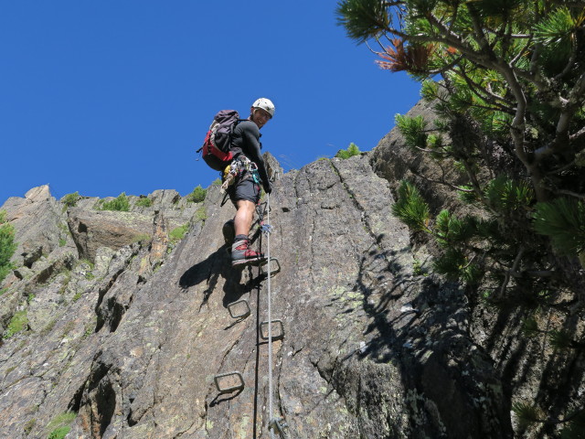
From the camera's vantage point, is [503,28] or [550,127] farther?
[550,127]

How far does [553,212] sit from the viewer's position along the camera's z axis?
2.46 m

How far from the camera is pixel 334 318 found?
5.67m

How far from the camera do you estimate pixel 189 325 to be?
23.3 feet

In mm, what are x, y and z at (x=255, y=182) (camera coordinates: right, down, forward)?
(-702, -702, 8320)

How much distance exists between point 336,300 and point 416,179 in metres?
3.25

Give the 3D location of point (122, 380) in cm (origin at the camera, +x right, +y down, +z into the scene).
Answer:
(-242, 229, 623)

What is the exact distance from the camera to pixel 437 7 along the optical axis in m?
2.97

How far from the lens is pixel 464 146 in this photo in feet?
14.1

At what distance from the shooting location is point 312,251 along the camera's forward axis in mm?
7562

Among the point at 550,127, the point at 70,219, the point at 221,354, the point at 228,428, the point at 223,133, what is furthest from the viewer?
the point at 70,219

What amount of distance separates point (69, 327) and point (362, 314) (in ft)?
28.4

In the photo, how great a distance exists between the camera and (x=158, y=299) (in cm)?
815

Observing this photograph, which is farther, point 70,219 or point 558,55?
point 70,219

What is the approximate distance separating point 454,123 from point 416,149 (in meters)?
0.61

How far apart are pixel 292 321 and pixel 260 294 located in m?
1.12

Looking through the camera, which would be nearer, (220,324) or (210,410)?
(210,410)

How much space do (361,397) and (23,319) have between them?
46.2 ft

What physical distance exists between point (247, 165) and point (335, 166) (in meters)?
3.03

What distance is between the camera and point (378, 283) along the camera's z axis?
6117 millimetres

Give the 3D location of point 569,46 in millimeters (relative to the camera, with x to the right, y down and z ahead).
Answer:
(1831, -1147, 2904)

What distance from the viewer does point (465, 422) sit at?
3.68 metres

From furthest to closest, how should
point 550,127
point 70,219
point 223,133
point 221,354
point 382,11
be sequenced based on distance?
point 70,219 > point 223,133 > point 221,354 > point 550,127 > point 382,11
